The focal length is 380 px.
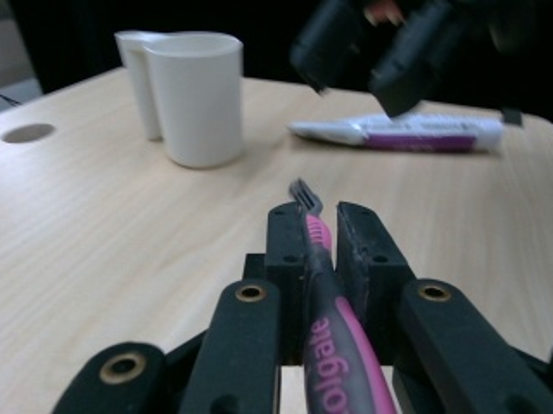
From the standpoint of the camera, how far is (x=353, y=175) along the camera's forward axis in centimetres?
31.8

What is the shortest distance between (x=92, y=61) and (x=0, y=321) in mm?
1233

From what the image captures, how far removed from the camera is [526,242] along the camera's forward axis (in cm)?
24.4

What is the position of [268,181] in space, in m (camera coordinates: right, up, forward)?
(-0.006, 0.021, 0.311)

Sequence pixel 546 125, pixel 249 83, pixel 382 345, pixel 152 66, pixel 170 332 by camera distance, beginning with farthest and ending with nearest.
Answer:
1. pixel 249 83
2. pixel 546 125
3. pixel 152 66
4. pixel 170 332
5. pixel 382 345

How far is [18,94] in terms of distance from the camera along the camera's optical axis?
60.71 inches

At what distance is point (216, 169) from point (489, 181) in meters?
0.23

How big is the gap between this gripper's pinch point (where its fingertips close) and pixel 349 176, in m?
0.21

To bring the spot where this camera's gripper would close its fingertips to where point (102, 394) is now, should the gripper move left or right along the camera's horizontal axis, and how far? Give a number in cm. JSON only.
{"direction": "left", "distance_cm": 3.6}

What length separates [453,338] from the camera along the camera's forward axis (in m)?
0.05

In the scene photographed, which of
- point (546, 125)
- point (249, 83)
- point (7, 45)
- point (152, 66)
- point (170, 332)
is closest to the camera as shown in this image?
point (170, 332)

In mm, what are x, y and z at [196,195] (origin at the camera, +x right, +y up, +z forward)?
(-63, 9, 296)

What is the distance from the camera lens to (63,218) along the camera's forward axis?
27.5cm

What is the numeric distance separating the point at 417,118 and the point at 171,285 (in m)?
0.26

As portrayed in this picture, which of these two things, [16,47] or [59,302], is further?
[16,47]

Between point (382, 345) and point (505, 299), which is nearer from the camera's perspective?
point (382, 345)

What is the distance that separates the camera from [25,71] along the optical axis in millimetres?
1554

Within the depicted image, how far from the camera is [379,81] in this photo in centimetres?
15.3

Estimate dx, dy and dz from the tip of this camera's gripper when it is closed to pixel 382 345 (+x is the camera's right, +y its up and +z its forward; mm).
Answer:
(7, -19, -43)

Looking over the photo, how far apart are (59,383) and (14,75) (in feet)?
5.76

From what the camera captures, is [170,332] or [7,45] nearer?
[170,332]

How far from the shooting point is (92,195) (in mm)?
298

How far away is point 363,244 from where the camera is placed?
7.5 centimetres

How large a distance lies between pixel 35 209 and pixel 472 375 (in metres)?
0.32

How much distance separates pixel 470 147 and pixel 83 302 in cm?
33.1

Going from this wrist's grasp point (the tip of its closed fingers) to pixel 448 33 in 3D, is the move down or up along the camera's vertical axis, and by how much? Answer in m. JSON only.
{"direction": "up", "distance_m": 0.079}

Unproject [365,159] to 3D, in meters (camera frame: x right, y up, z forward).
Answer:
(0.081, 0.043, 0.339)
